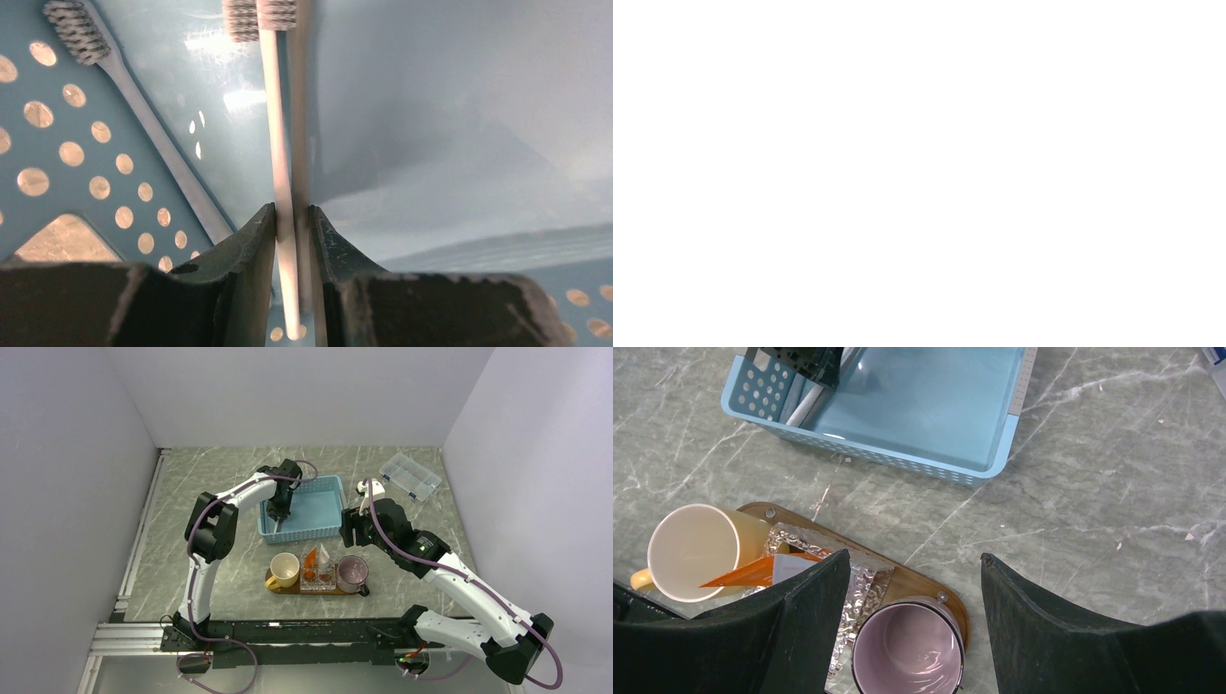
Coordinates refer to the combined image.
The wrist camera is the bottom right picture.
Are my fingertips within 0.09 metres of the crinkled silvery holder @ (859, 586)? Write 1 for yes and 0 for no.

0

Lateral offset, tool tip to the dark wooden tray @ (924, 582) (metres)?

right by 0.004 metres

how far is the dark wooden tray @ (924, 582) in front of gripper along the direction its pointing
In metres, please.

around 0.082 metres

